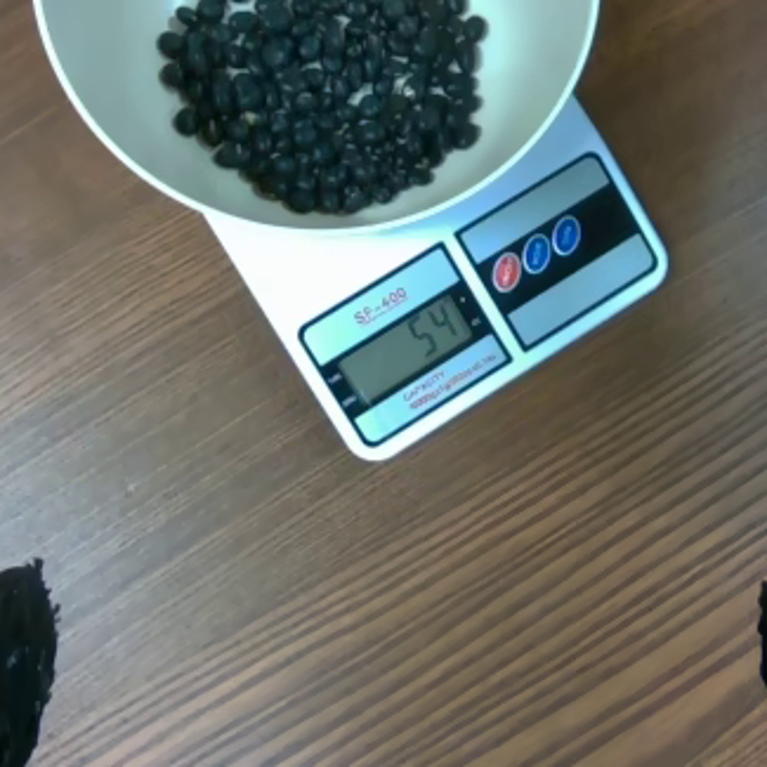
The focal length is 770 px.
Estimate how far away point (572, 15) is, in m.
0.244
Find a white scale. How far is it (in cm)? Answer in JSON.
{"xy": [421, 310], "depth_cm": 30.4}
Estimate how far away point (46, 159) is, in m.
0.319
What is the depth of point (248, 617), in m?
0.311
